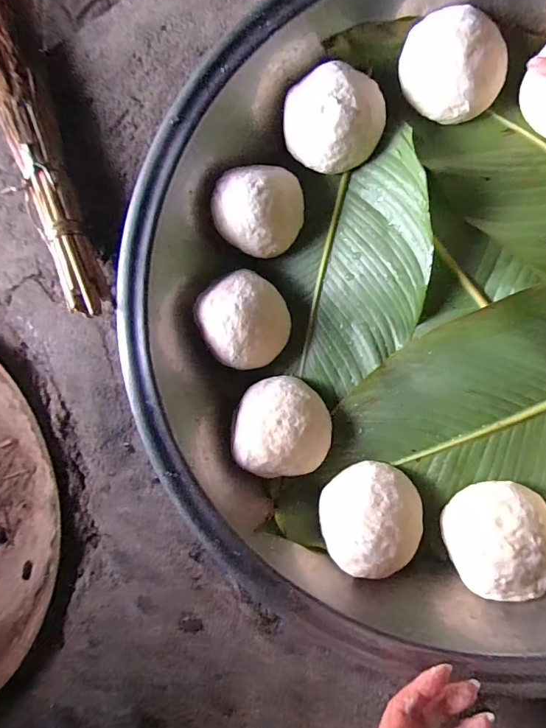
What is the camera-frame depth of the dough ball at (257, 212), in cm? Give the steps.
Edges: (210, 210), (305, 210)
Actual span across the view ≈ 9.6 cm
Span in pixels = 305 - 210 = 95 px
Focal length ≈ 420 px
Depth = focal length * actual span / span in pixels = 420 * 9.6 / 95 = 42.4 cm
